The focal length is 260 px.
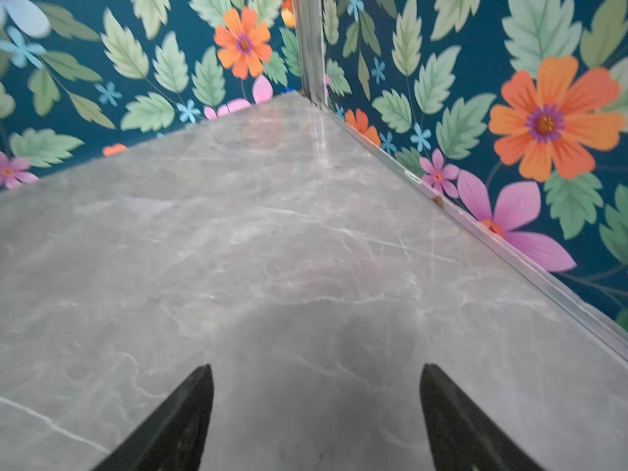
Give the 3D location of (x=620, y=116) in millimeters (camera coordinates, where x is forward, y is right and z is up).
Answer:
(166, 198, 72)

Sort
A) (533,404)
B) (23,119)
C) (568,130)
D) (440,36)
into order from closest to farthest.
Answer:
(533,404) → (568,130) → (440,36) → (23,119)

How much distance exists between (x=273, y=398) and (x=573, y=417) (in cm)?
16.7

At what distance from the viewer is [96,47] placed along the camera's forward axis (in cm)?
33.3

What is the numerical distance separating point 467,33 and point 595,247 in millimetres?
198

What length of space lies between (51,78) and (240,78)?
242 millimetres

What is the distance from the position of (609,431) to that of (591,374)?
0.027 meters

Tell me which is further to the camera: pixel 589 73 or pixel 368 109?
pixel 368 109

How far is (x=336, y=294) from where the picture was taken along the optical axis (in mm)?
205

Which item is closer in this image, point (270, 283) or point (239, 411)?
point (239, 411)

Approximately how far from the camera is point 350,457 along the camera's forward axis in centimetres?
14.5

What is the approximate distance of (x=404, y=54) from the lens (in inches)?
11.65

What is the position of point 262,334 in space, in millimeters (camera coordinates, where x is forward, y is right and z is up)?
(191, -37, -67)

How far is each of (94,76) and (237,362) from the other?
0.409m

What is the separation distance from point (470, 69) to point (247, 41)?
0.330 m

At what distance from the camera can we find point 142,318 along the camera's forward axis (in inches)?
8.28

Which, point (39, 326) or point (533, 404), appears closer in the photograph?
point (533, 404)

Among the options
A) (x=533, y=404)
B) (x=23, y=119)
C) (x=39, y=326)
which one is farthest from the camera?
(x=23, y=119)

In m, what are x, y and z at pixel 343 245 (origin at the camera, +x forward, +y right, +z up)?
(0.233, 0.027, -0.008)

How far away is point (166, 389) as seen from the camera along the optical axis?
6.93 inches

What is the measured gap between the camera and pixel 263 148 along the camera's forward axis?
34.5 centimetres

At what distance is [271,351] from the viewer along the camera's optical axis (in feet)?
0.603

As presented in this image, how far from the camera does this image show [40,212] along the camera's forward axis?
0.310 m
